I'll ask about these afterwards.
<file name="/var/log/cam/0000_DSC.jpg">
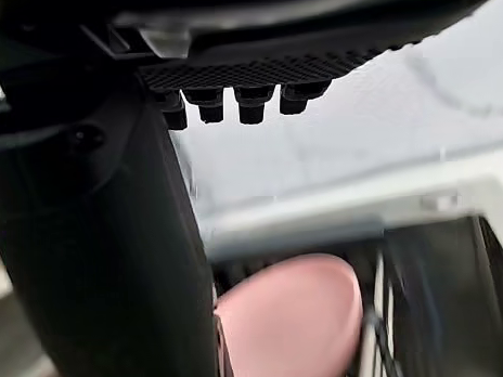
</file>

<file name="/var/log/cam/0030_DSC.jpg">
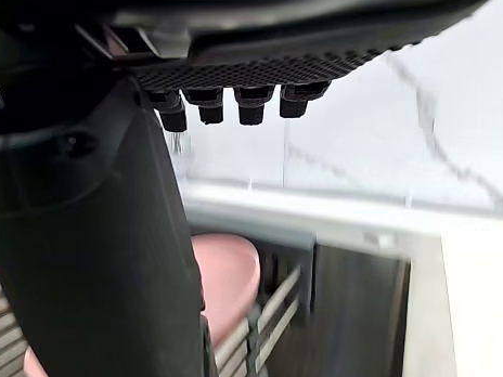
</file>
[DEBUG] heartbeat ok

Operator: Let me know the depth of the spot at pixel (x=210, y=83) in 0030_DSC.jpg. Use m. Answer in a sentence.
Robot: The camera is separated from the spot at pixel (x=210, y=83) in 0030_DSC.jpg by 0.077 m.
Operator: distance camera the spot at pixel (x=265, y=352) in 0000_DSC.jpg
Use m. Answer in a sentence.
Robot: The distance between the camera and the spot at pixel (x=265, y=352) in 0000_DSC.jpg comes out to 0.286 m.
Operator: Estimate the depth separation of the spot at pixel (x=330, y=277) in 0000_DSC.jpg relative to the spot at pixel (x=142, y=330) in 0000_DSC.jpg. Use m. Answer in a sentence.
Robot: Measured from the camera, the spot at pixel (x=330, y=277) in 0000_DSC.jpg sits behind the spot at pixel (x=142, y=330) in 0000_DSC.jpg by 0.226 m.
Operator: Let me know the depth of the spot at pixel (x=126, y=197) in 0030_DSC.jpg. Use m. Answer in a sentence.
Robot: From where the picture was taken, the spot at pixel (x=126, y=197) in 0030_DSC.jpg is about 0.053 m away.
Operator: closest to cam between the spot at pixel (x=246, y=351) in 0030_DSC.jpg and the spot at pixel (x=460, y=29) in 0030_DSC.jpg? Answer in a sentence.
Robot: Out of the spot at pixel (x=246, y=351) in 0030_DSC.jpg and the spot at pixel (x=460, y=29) in 0030_DSC.jpg, closest to the camera is the spot at pixel (x=246, y=351) in 0030_DSC.jpg.
